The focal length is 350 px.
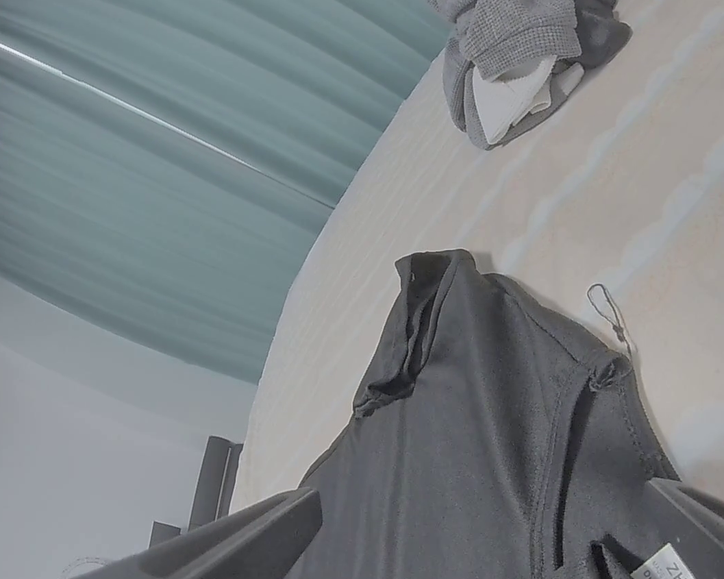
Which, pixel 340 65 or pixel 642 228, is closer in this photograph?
pixel 642 228

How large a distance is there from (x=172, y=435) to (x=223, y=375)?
0.532 m

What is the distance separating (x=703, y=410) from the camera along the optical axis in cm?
7.5

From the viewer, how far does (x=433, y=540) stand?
16.8cm

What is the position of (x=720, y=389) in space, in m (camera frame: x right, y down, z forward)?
(0.112, 0.032, 0.072)

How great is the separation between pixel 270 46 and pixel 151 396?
2137mm

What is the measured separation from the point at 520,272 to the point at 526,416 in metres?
0.092

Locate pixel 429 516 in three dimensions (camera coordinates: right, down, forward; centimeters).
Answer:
(3.2, 13.1, 18.0)

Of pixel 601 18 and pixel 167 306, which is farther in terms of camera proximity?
pixel 167 306

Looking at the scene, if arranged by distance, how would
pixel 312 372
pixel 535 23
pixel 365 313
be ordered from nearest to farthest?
pixel 535 23 < pixel 365 313 < pixel 312 372

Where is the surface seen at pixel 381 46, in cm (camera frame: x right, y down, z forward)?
(2.3, -95.3, 127.8)

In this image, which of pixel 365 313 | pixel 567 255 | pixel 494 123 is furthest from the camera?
pixel 365 313

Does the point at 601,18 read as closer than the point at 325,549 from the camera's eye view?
Yes

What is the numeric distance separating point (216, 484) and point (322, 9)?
8.276ft

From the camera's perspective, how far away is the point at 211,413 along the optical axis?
2.374 m

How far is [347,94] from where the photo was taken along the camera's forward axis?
140.5 centimetres

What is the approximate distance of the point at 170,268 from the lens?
6.410 ft

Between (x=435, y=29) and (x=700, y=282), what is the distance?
1521mm

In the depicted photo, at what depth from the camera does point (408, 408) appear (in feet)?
0.834

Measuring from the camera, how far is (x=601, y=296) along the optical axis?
13.6cm

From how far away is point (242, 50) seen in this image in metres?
1.312

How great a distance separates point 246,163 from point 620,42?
1618mm

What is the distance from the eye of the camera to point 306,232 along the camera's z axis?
180.4 cm
